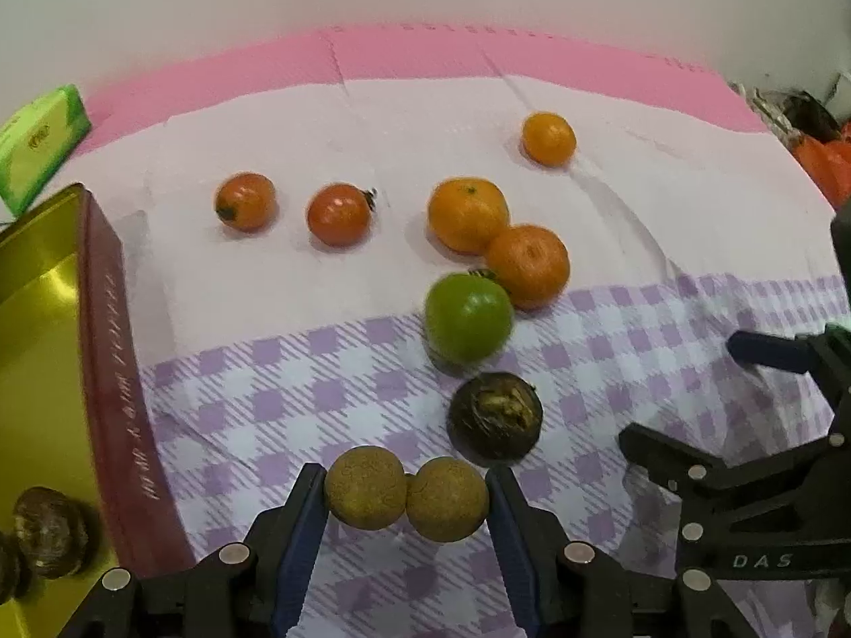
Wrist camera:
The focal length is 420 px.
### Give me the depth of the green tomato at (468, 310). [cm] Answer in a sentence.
Along the camera's viewing axis, the green tomato at (468, 310) is 15.0 cm out.

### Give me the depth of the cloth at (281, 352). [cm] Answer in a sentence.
Along the camera's viewing axis, the cloth at (281, 352) is 17.3 cm out.

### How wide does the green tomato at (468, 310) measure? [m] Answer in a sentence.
From the image, the width of the green tomato at (468, 310) is estimated at 0.034 m.

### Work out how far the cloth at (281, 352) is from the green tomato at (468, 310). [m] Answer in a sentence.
The distance of the cloth at (281, 352) from the green tomato at (468, 310) is about 0.081 m.

